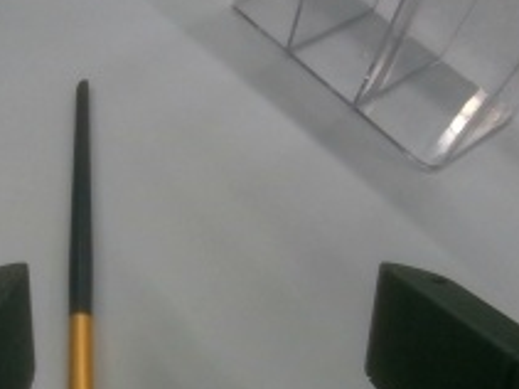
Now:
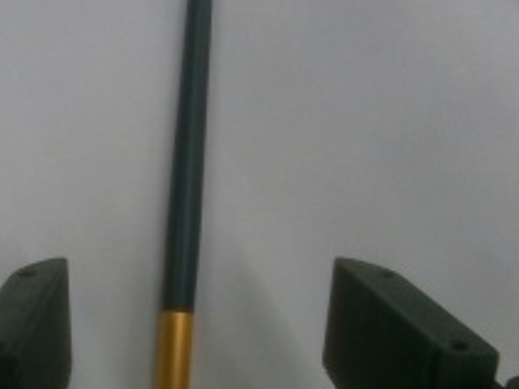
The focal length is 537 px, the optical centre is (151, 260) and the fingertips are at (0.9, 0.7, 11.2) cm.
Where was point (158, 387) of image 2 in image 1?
[69, 370]
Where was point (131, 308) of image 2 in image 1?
[48, 312]
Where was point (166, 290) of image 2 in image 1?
[72, 299]
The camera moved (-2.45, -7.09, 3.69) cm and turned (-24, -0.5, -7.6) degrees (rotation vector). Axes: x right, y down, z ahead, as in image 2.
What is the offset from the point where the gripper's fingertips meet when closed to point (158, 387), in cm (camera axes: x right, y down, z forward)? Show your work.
In image 1: (69, 370)
Lens distortion: small
Without the rotation = (69, 370) rotated by (24, 0.5, 7.6) degrees = (75, 131)
Parallax in y = 131 - 387 = -256 px
Pixels from centre = 131 - 260 = -129 px
Depth = (focal length × move down - pixels from centre × move ahead) / parallax = (537 × (-7.09) - (-129) × 3.69) / (-256) = (-3807.33 - (-476.01)) / (-256) = -3331.32 / (-256) = 13.0 cm
Right of the camera = (x - centre x) × depth / focal length = (158 - 151) × 13.0 / 537 = 0.2 cm
Down from the camera = (y - centre y) × depth / focal length = (387 - 260) × 13.0 / 537 = 3.1 cm
Offset = (right, down, depth) - fingertips = (0.2, 3.1, 13.0) - (0.9, 0.7, 11.2) = (-0.7, 2.4, 1.8) cm
Would closing now pinch that exact spot? no
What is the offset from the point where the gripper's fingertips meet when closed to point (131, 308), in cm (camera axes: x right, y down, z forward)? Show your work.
In image 1: (48, 312)
Lens distortion: small
Without the rotation = (48, 312) rotated by (24, 0.5, 7.6) degrees = (57, 66)
Parallax in y = 66 - 308 = -242 px
Pixels from centre = 66 - 260 = -194 px
Depth = (focal length × move down - pixels from centre × move ahead) / parallax = (537 × (-7.09) - (-194) × 3.69) / (-242) = (-3807.33 - (-715.86)) / (-242) = -3091.47 / (-242) = 12.8 cm
Right of the camera = (x - centre x) × depth / focal length = (131 - 151) × 12.8 / 537 = -0.5 cm
Down from the camera = (y - centre y) × depth / focal length = (308 - 260) × 12.8 / 537 = 1.1 cm
Offset = (right, down, depth) - fingertips = (-0.5, 1.1, 12.8) - (0.9, 0.7, 11.2) = (-1.4, 0.4, 1.6) cm
Would closing now pinch that exact spot? maybe
